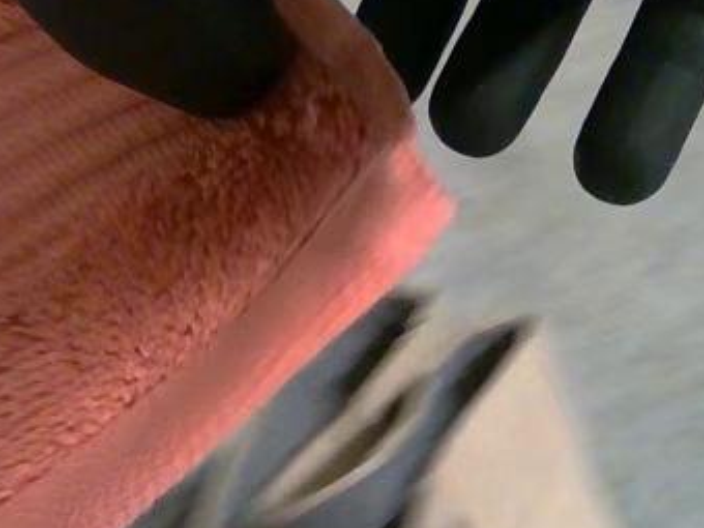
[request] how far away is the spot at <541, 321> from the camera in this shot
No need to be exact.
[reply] 64 cm from the camera.
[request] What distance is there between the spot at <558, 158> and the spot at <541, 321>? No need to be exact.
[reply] Somewhere around 13 cm.
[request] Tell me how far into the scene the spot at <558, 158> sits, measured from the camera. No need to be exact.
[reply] Around 59 cm.
